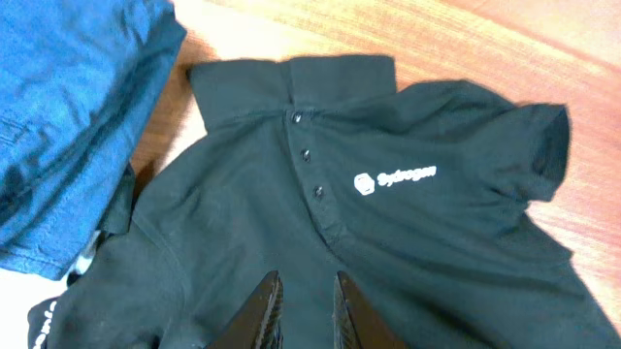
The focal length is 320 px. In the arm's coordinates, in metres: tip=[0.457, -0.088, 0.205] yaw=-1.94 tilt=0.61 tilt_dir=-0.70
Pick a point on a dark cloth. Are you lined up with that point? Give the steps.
Dark cloth: pixel (257, 206)
Spot straight below the gripper: (262, 236)
Offset right in the picture ≈ -0.006 m
Offset up in the picture ≈ 0.026 m
Picture right, in the arm's axes = (cos(yaw), sin(yaw)) = (cos(-1.94), sin(-1.94)) = (-0.361, -0.933)
Picture up, in the arm's axes = (-sin(yaw), cos(yaw)) = (0.933, -0.361)
Move = offset right × picture right + offset up × picture up = -0.006 × (-0.361, -0.933) + 0.026 × (0.933, -0.361) = (0.026, -0.004) m
Target = tip + move = (0.457, -0.088) + (0.026, -0.004) = (0.483, -0.092) m
Length of the move = √(0.026² + (-0.004)²) = 0.026 m
Lined up (within 0.02 m)? 0.026 ≥ 0.02, so no
